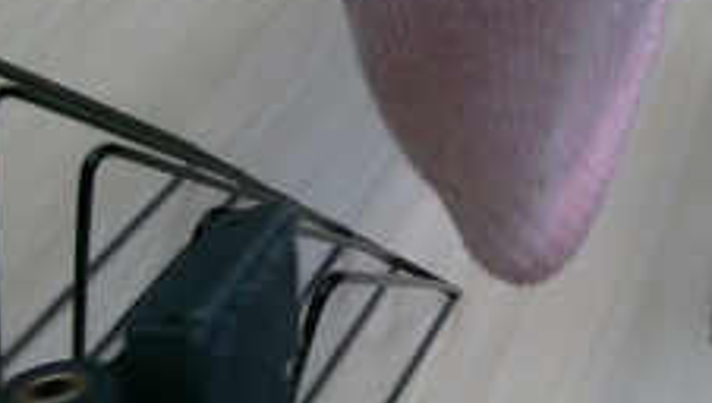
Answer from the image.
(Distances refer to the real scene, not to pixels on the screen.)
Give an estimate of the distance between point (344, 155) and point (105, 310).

I get 142 millimeters.

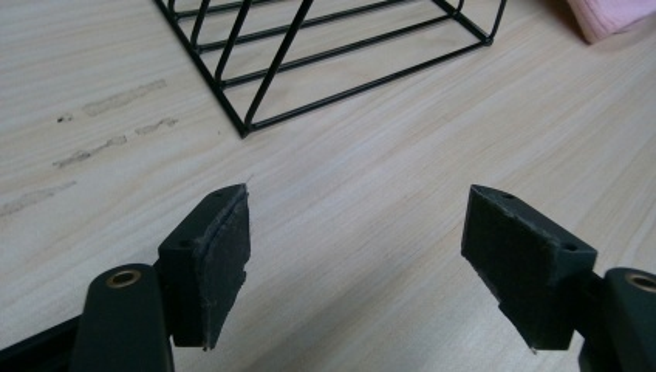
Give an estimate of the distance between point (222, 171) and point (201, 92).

I get 51 millimeters.

